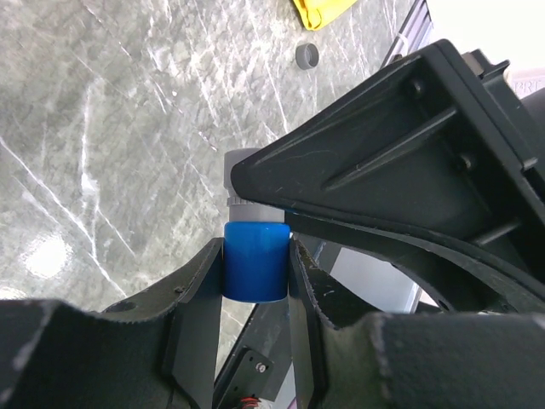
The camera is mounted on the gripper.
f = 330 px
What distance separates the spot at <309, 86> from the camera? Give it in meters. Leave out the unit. 0.482
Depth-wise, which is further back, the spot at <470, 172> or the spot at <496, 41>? spot at <496, 41>
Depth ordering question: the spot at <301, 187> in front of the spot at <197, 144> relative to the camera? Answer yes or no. yes
